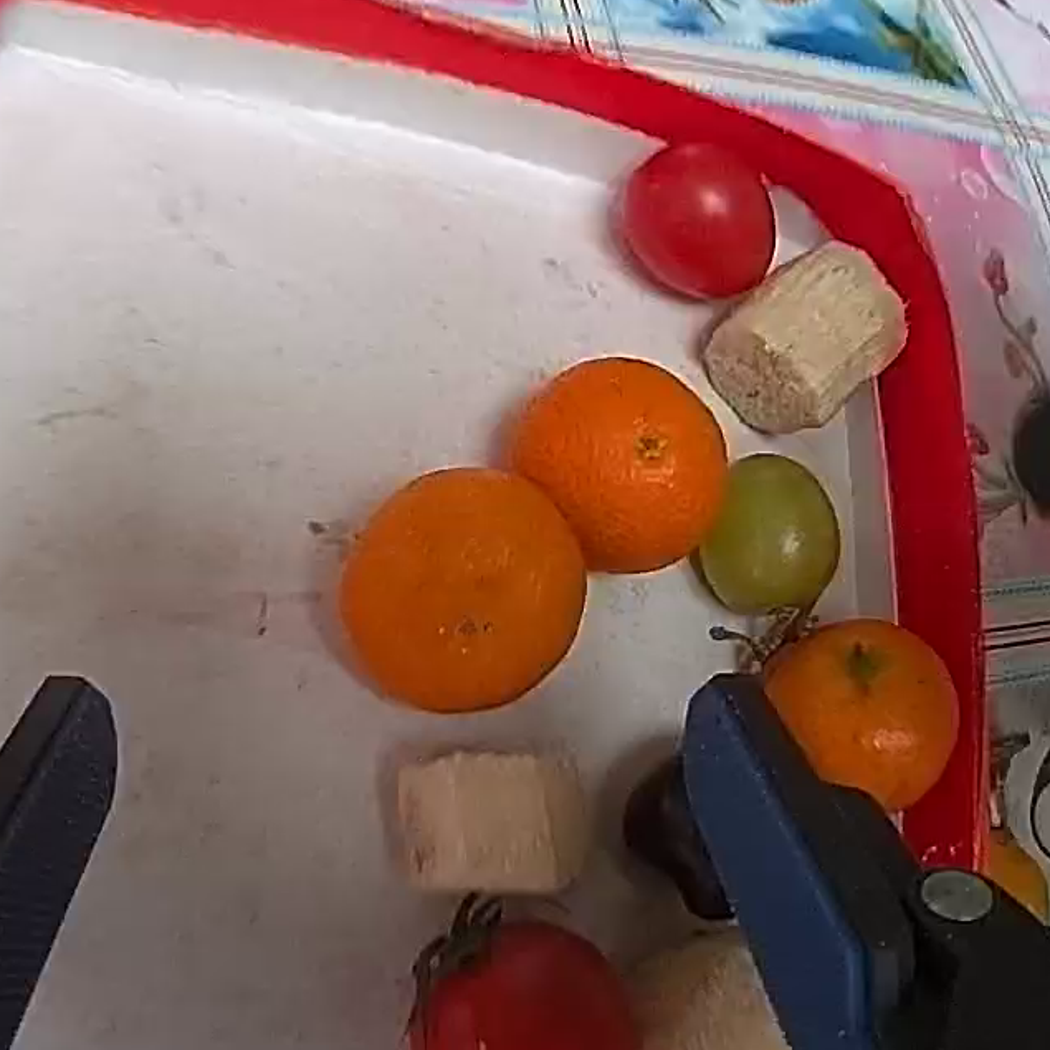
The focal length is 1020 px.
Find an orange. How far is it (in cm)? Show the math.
Location: (617, 439)
Opposite edges: (558, 375), (696, 545)
Apparent size = √((696 - 558)² + (545 - 375)²) = 219 px
Physical size ≈ 3.5 cm
Distance = focal length × physical size / apparent size = 1020 × 3.5 / 219 = 16.3 cm
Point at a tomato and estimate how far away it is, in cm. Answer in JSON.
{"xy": [526, 1044], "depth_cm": 11.5}
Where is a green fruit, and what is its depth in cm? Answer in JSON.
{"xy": [774, 543], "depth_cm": 16.2}
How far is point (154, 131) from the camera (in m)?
0.191
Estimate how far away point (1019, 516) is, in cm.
20.6
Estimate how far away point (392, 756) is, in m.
0.153
